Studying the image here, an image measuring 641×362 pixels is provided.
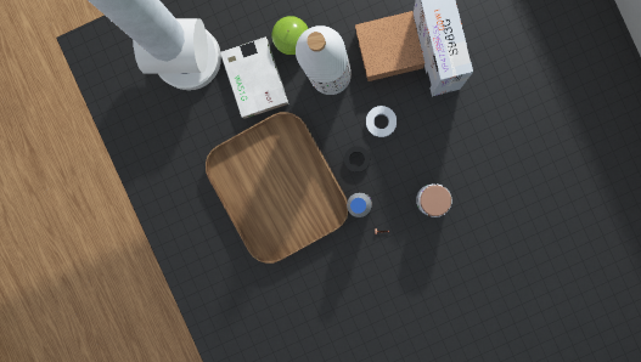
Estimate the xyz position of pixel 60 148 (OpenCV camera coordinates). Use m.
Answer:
(-0.833, -0.103, 2.213)

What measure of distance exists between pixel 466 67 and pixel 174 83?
0.61 m

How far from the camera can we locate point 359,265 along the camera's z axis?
55.26 inches

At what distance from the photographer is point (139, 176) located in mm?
1450

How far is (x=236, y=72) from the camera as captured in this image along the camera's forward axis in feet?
4.61

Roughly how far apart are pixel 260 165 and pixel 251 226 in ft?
0.43

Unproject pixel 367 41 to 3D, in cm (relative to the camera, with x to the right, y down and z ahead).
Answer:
(9.7, -28.2, 135.3)

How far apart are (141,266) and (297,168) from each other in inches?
38.45

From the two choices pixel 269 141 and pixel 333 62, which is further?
pixel 269 141

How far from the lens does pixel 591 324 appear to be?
135.7cm

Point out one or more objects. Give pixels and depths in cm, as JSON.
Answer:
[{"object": "bottle", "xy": [359, 204], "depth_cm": 126.3}, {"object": "box", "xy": [389, 46], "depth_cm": 134.9}, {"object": "tray", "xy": [276, 187], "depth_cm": 141.9}]

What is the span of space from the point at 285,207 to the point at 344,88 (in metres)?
0.28

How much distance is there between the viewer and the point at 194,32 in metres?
1.27

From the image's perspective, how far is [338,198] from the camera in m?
1.41

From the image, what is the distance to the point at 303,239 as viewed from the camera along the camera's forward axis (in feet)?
4.63

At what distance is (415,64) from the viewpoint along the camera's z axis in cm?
134.3
